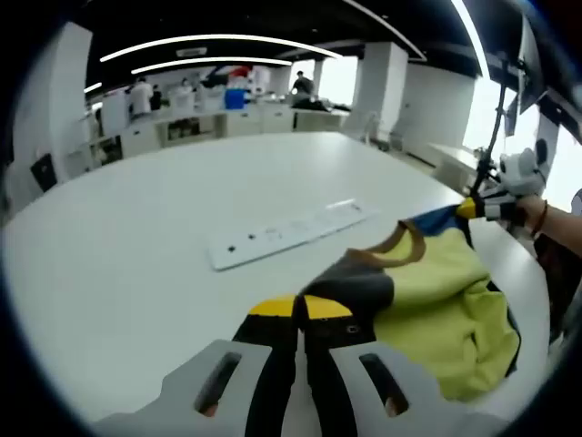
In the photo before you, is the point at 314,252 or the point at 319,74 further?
the point at 319,74

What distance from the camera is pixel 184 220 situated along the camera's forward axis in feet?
0.882

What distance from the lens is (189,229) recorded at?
0.255 meters

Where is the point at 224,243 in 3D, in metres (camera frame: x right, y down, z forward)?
(-0.099, 0.038, 0.243)

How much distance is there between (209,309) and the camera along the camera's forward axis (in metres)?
0.165

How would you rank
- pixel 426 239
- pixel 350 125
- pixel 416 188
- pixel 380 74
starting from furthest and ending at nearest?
1. pixel 380 74
2. pixel 350 125
3. pixel 416 188
4. pixel 426 239

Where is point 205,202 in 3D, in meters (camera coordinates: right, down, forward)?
(-0.166, -0.022, 0.316)

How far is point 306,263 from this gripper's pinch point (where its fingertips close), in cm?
11.1

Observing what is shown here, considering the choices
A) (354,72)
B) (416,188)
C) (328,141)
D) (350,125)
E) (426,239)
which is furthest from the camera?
(354,72)

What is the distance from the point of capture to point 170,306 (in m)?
0.155

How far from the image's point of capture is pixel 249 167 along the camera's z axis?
45.6cm

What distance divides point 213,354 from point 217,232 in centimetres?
22.4

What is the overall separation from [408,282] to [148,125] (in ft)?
6.771

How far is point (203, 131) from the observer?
3.486 metres

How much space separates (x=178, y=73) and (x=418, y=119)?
6773 millimetres

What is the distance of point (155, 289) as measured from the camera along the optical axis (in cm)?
16.6

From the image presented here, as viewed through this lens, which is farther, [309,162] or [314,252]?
[309,162]

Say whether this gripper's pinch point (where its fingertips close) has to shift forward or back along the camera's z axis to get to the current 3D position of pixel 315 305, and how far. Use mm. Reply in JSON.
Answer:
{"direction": "back", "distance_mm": 28}

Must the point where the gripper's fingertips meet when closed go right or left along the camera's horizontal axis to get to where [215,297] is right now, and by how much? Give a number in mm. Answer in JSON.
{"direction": "left", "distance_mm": 86}

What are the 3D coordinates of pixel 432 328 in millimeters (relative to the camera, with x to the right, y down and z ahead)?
(129, 109, 129)

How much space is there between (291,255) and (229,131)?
1898 mm

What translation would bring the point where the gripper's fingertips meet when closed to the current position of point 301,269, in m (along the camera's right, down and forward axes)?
(0.006, 0.014, 0.102)

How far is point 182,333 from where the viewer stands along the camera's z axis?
0.444 feet

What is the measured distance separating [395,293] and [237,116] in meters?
2.045

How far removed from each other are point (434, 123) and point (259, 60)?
18.238 ft

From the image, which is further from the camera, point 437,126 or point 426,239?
point 437,126

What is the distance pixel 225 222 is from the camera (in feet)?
0.917
